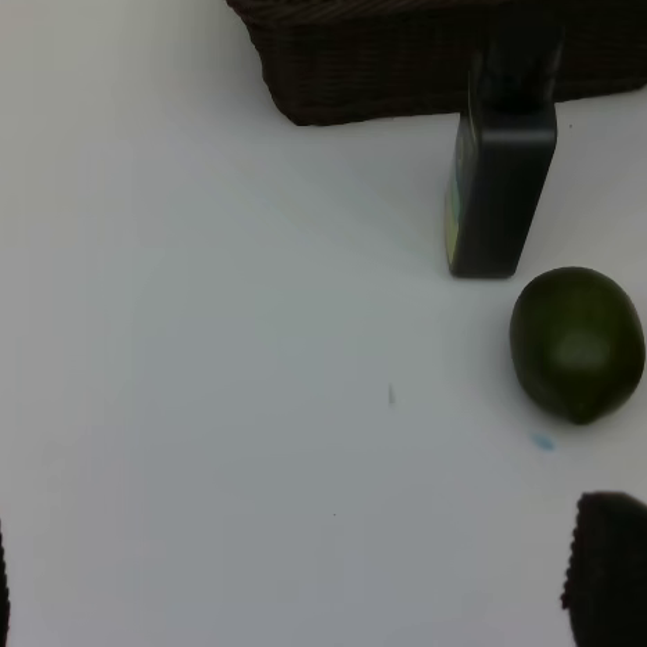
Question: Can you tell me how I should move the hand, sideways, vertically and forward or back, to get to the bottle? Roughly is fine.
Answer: Right 0.10m; up 0.00m; forward 0.27m

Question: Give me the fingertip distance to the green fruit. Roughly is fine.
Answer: 0.28m

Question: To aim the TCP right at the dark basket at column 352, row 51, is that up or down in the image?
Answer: Up

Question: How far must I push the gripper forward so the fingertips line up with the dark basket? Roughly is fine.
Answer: 0.38m

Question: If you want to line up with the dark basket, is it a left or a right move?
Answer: Right

